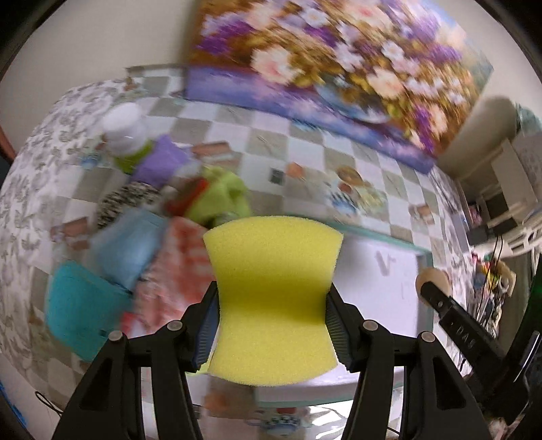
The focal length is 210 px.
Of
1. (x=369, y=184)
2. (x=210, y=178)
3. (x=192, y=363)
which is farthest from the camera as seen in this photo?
(x=369, y=184)

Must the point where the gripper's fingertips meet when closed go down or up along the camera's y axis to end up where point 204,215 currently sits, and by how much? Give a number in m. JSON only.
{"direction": "up", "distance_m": 0.052}

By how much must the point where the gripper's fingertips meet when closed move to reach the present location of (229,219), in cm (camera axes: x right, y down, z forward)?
(-4.1, -4.8, 8.2)

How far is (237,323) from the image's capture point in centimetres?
10.1

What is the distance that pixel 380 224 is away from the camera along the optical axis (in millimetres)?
319

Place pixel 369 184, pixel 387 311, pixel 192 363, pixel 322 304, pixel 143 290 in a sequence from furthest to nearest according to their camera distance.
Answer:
pixel 369 184 → pixel 387 311 → pixel 143 290 → pixel 322 304 → pixel 192 363

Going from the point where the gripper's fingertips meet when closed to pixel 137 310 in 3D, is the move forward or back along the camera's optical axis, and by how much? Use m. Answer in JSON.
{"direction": "forward", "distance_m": 0.029}

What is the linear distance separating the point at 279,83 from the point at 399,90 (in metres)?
0.231

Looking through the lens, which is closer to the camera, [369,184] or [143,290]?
[143,290]

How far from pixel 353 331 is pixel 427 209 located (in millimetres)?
450

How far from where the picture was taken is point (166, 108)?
303 millimetres

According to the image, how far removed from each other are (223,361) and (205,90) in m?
0.402

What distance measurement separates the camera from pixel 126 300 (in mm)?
161

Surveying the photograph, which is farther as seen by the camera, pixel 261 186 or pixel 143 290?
pixel 261 186

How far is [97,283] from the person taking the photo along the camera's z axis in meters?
0.126

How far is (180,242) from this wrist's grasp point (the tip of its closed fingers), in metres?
0.105

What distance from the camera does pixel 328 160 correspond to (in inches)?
13.19

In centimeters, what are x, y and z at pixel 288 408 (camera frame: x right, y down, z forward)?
(2.3, 22.5, 19.4)

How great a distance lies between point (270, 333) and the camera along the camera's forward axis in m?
0.099

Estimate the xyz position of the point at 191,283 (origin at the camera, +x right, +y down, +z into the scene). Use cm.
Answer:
(-7.0, 4.6, 17.4)

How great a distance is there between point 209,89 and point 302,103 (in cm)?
17.3

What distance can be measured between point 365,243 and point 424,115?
318mm

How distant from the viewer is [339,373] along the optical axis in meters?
0.222

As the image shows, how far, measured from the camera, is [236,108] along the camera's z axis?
1.095 feet

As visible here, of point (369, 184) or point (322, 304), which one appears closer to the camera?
point (322, 304)

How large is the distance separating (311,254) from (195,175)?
0.225 metres

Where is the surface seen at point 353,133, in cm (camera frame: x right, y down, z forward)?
(16.8, -20.1, 36.2)
